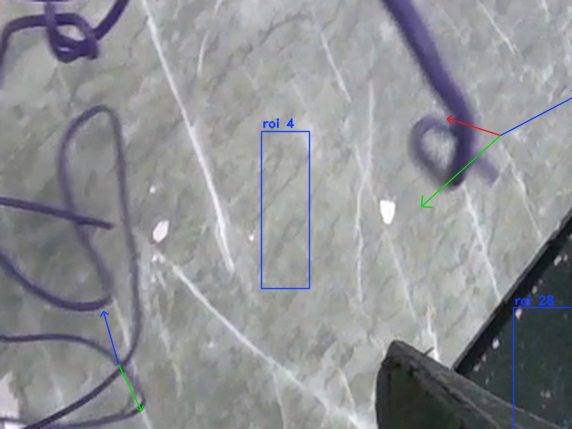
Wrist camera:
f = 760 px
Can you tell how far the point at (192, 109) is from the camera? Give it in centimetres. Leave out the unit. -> 29.3
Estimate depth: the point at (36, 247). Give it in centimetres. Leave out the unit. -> 25.3
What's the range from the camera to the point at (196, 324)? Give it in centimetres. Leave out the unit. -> 28.2
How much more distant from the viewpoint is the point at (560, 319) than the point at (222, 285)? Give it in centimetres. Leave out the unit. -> 9.4
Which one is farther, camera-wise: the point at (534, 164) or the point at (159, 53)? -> point at (534, 164)
